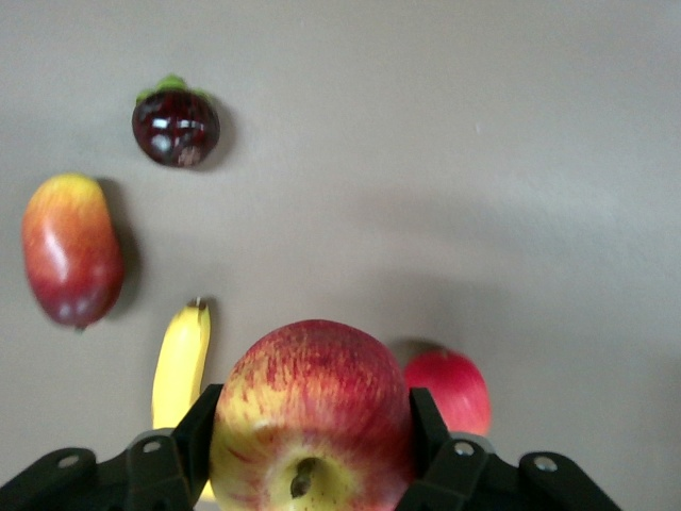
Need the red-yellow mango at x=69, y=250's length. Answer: 4.5 in
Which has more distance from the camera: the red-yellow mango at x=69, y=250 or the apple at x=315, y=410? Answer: the red-yellow mango
